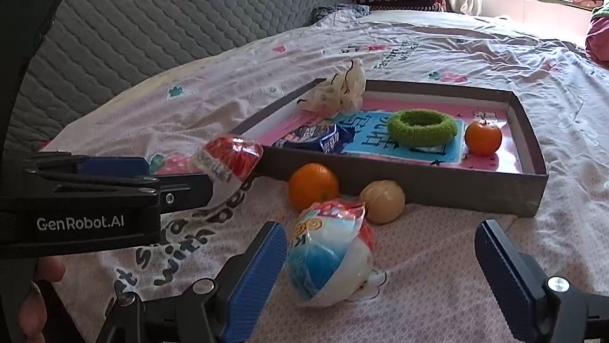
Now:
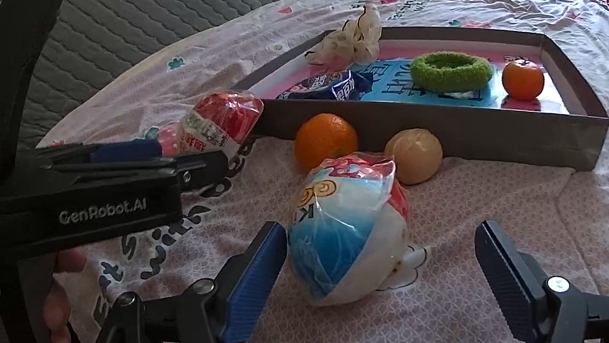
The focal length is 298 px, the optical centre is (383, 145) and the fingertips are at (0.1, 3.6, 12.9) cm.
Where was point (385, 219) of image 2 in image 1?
[355, 248]
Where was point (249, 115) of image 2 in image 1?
[251, 158]
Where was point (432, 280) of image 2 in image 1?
[390, 296]
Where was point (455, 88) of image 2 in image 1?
[423, 144]
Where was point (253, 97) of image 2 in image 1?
[255, 143]
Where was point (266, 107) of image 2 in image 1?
[265, 152]
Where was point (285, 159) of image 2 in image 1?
[279, 196]
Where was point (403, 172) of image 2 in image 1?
[372, 215]
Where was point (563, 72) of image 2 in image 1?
[522, 129]
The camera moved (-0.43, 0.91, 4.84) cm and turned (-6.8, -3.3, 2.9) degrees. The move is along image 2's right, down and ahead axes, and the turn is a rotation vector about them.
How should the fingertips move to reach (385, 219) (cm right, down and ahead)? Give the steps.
Match in image 1: (355, 248)
Lens distortion: small
With the camera's turn undone = (355, 248) rotated by (6.8, 3.3, -2.9) degrees = (377, 210)
Disparity in y = 210 - 219 = -9 px, too small to triangulate
Estimated depth ~ 10.6 cm
Right of the camera = (x - centre x) * depth / focal length = (385 - 383) * 10.6 / 298 = 0.1 cm
Down from the camera = (y - centre y) * depth / focal length = (219 - 145) * 10.6 / 298 = 2.6 cm
Offset = (right, down, depth) - fingertips = (0.1, 2.6, 10.6) - (0.1, 3.6, 12.9) = (0.0, -1.0, -2.3) cm
Is that point where the fingertips would close? maybe
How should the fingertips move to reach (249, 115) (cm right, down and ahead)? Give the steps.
Match in image 1: (251, 158)
Lens distortion: small
With the camera's turn undone = (251, 158) rotated by (6.8, 3.3, -2.9) degrees = (271, 129)
Disparity in x = 271 - 249 = 22 px
Pixels from centre = 271 - 383 = -112 px
Depth = (focal length * move right - pixels from centre * move ahead) / disparity = (298 * (-0.43) - (-112) * 4.84) / 22 = (-128.14 - (-542.08)) / 22 = 413.94 / 22 = 18.8 cm
Right of the camera ~ -9.1 cm
Down from the camera ~ -2.1 cm
Offset = (right, down, depth) - fingertips = (-9.1, -2.1, 18.8) - (0.1, 3.6, 12.9) = (-9.2, -5.7, 5.9) cm
Is that point where the fingertips would close? no
